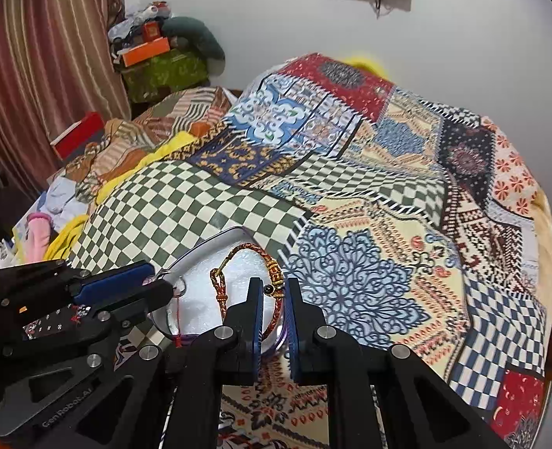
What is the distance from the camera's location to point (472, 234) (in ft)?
0.779

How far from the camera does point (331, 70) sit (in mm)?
484

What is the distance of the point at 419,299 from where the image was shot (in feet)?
0.527

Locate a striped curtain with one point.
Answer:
(36,67)

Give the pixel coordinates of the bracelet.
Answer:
(250,247)

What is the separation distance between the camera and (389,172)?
0.323 m

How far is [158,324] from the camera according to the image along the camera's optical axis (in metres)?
0.148

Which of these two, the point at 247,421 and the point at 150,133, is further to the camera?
the point at 150,133

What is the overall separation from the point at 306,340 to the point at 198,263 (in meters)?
0.127

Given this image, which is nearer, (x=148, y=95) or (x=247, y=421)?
(x=247, y=421)

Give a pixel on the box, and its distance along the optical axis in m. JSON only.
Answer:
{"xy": [215, 238], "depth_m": 0.184}

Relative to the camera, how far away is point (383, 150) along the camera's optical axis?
39.7cm

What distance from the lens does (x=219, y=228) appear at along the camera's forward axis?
218 mm

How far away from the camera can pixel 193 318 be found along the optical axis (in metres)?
0.154

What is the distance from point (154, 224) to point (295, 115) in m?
0.312

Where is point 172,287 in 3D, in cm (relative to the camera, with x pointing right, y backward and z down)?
(-6.2, -13.1, 3.8)

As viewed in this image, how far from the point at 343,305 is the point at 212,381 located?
14.3 cm

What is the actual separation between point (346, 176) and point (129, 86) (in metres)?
1.648

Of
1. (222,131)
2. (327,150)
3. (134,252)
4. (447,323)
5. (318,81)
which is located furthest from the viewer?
(318,81)

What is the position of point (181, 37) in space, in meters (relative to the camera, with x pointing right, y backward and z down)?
(-0.550, -1.026, -1.115)
